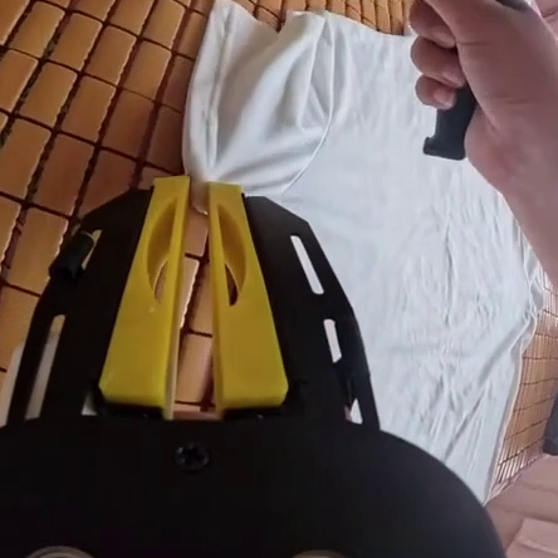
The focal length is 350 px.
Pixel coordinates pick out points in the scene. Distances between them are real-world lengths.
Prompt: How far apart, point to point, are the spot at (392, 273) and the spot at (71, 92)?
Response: 282 millimetres

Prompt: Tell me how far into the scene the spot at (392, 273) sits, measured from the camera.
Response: 309 millimetres

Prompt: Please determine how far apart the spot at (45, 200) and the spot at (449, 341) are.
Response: 383 millimetres

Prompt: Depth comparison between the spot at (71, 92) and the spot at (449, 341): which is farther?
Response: the spot at (449, 341)

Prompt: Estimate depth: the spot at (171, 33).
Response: 187 millimetres

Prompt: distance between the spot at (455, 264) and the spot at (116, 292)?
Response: 380 millimetres

